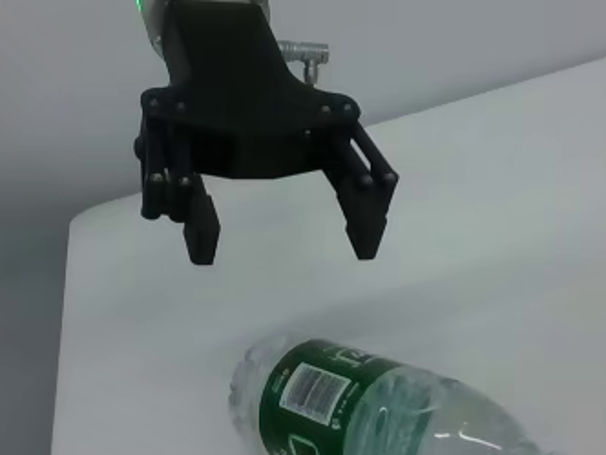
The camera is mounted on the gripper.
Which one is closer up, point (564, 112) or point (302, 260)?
point (302, 260)
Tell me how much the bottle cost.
Can't tell from the photo
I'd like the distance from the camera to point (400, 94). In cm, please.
~93.4 centimetres
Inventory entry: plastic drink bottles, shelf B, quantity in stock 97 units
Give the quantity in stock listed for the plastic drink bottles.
97 units
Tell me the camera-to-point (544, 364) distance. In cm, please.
~53.9 centimetres
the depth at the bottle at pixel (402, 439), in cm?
~43.0 centimetres
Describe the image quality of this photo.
The photo is somewhat soft and low in resolution, with dim, greyish lighting.
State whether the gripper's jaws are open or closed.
Open
